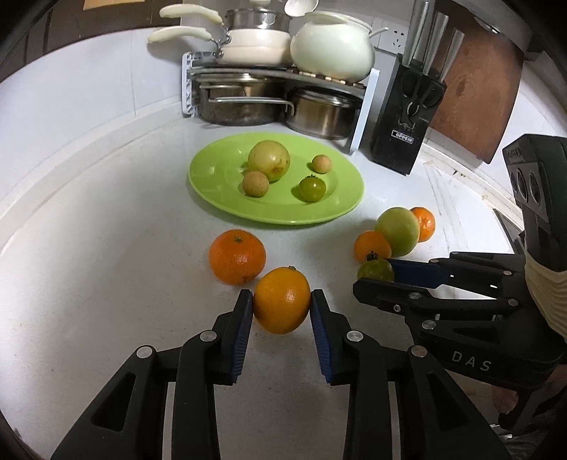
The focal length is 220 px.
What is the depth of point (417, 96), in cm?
24.2
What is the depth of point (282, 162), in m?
0.233
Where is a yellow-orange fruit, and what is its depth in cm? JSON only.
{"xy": [282, 301], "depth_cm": 10.7}
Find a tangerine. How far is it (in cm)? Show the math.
Location: (236, 257)
Edge pixels: (216, 277), (256, 237)
Size in the image = sqrt((256 - 216)^2 + (277 - 237)^2) = 57 px
True size ≈ 4.1 cm
Distance from the camera = focal length * true size / size in the image = 220 * 4.1 / 57 = 15.8 cm
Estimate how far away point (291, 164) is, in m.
0.298
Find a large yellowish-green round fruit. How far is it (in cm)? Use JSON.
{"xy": [268, 160], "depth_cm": 22.7}
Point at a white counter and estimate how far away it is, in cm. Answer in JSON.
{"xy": [106, 283], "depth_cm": 14.2}
